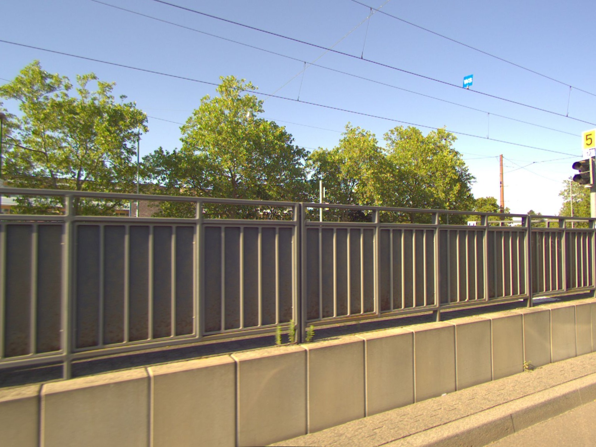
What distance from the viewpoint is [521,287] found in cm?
400

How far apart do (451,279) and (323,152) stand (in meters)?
34.3

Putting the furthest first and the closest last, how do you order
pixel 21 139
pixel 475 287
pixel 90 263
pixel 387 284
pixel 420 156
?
pixel 420 156, pixel 21 139, pixel 475 287, pixel 387 284, pixel 90 263

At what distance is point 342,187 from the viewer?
3498 centimetres

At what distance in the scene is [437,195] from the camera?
37626mm

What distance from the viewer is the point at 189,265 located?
7.28ft

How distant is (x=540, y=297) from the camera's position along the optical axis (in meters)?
4.22

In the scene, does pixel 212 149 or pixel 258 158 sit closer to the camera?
pixel 212 149

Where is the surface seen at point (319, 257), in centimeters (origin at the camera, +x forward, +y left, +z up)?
(268, -15, -24)

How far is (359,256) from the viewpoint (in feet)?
9.51

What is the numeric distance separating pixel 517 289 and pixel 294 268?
2755 millimetres

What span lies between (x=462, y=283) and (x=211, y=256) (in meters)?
2.47

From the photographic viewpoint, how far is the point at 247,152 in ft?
88.8

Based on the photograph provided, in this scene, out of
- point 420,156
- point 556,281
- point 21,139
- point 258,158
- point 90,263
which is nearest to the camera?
point 90,263

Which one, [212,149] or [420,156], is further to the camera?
[420,156]

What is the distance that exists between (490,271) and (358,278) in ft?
5.63

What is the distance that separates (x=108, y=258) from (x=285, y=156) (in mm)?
28906

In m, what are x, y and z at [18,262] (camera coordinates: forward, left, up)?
(1.79, 1.41, -0.19)

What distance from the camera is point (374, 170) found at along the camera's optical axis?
36.1m

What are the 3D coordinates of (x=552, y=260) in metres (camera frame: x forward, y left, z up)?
(4.34, -2.92, -0.41)

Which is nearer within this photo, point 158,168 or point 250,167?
point 158,168

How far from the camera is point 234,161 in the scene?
29.4m

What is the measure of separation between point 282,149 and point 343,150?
235 inches
